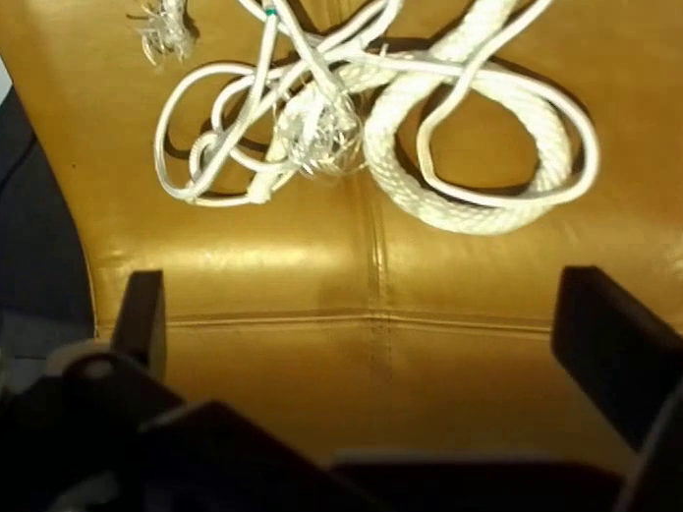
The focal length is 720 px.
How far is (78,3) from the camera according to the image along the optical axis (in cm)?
40.5

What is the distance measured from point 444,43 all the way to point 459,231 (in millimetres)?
121

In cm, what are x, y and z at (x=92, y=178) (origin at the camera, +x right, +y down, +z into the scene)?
(-17.0, -5.3, 47.6)

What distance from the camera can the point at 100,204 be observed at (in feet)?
1.60

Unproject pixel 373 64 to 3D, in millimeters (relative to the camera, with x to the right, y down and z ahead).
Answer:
(17, -106, 399)

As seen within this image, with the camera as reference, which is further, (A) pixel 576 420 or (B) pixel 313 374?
(B) pixel 313 374

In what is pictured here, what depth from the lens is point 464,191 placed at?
444mm

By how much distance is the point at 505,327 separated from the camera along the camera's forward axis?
491 mm

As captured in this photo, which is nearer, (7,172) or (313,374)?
(313,374)

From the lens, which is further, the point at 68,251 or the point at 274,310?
the point at 68,251

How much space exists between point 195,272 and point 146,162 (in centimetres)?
8.9

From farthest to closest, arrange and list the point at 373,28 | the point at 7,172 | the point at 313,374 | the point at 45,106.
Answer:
1. the point at 7,172
2. the point at 313,374
3. the point at 45,106
4. the point at 373,28

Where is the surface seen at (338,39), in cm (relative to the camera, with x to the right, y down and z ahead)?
(-0.2, -12.0, 39.9)

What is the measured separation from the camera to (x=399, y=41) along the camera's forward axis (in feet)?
1.32

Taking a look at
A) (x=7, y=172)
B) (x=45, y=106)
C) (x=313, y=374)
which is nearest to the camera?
(x=45, y=106)

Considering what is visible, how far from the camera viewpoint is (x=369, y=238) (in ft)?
1.57

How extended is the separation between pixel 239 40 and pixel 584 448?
1.003 feet

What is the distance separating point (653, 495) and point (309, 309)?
1.398ft

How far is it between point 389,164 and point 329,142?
0.04 metres

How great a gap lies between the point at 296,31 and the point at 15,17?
7.00 inches

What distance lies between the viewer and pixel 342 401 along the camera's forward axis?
0.49m

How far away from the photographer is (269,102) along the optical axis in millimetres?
416

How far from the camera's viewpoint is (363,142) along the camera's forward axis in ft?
1.41
